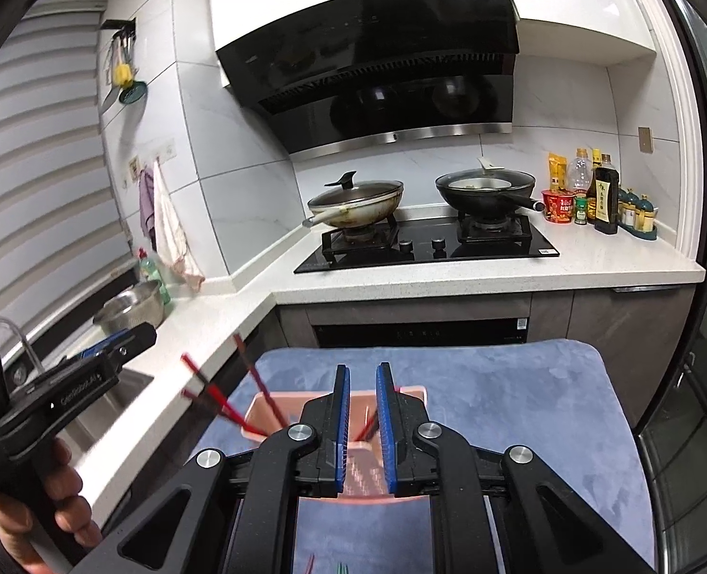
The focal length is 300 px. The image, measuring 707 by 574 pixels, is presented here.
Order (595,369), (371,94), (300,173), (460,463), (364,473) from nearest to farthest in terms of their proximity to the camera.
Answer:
(460,463) → (364,473) → (595,369) → (371,94) → (300,173)

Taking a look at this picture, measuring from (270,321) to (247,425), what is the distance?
54.9 cm

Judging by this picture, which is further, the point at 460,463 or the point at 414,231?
the point at 414,231

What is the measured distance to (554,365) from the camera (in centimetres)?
40.8

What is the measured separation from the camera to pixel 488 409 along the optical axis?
37.7 centimetres

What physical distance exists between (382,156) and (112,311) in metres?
1.15

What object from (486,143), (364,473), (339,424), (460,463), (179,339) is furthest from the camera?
(486,143)

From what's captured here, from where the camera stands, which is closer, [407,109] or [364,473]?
[364,473]

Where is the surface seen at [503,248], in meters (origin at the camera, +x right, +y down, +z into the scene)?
(0.405, -0.107, 0.728)

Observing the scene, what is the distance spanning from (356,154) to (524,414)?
1.09 m

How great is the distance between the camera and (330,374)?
53.1cm

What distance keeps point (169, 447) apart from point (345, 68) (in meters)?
1.05

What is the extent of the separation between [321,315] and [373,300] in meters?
0.16

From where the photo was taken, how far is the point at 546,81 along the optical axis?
0.76m

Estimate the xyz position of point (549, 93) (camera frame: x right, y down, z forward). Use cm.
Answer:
(75.4, -77.4, 78.2)

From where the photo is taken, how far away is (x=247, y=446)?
407mm

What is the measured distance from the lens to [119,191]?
813mm

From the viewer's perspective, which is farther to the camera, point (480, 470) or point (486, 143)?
point (486, 143)

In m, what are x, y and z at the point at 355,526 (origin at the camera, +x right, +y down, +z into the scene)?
(0.000, 0.283, 0.267)

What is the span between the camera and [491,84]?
0.73m

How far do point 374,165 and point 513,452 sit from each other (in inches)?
47.38

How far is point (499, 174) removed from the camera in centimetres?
81.5

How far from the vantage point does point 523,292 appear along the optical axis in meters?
0.62
